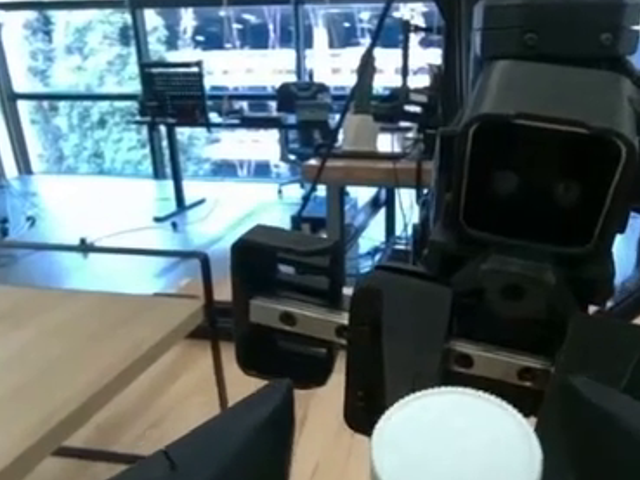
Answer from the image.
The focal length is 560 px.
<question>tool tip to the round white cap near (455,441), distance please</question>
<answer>Roughly 2 centimeters.</answer>
